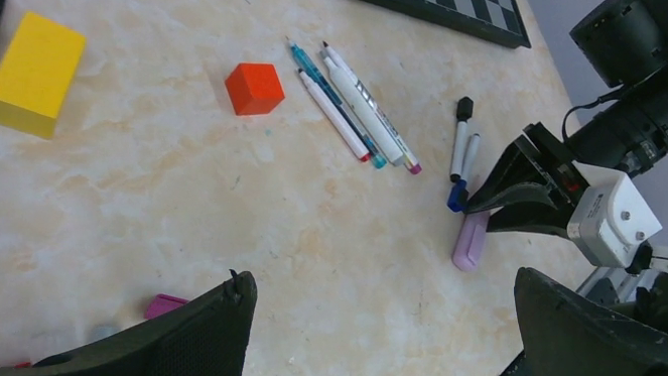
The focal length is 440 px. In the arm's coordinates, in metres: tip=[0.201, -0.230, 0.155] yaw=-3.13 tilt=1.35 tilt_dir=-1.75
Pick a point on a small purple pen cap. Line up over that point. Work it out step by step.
Small purple pen cap: at (474, 228)
Where the gripper would land: (229, 333)
Offset right in the image ~ 0.204 m
Offset up in the image ~ 0.115 m
Image right, in the arm's axes = (cos(yaw), sin(yaw)) = (cos(-3.13), sin(-3.13)) = (-1.000, -0.012)
Image up, in the arm's axes = (-sin(yaw), cos(yaw)) = (0.012, -1.000)
Move = offset right * image right + offset up * image up = 0.204 * (-1.000, -0.012) + 0.115 * (0.012, -1.000) = (-0.203, -0.117) m
Goal = tip + move = (0.201, -0.230) + (-0.203, -0.117) = (-0.002, -0.347) m
Length of the move = sqrt((-0.203)**2 + (-0.117)**2) = 0.234 m
Lined up before moving (within 0.02 m)? 0.234 >= 0.02, so no
